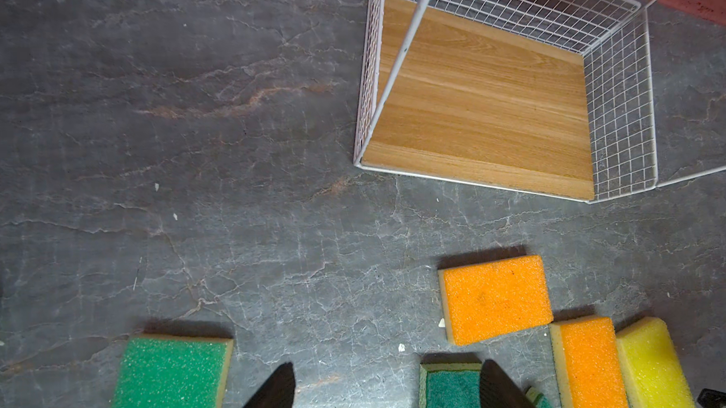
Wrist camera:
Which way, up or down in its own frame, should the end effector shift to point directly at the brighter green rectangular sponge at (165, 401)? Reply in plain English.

In the gripper's own frame, pointing straight at the brighter green rectangular sponge at (165, 401) requires the gripper to move down.

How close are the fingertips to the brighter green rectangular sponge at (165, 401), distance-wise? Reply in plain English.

From the fingertips, the distance to the brighter green rectangular sponge at (165, 401) comes to 21.2 centimetres.

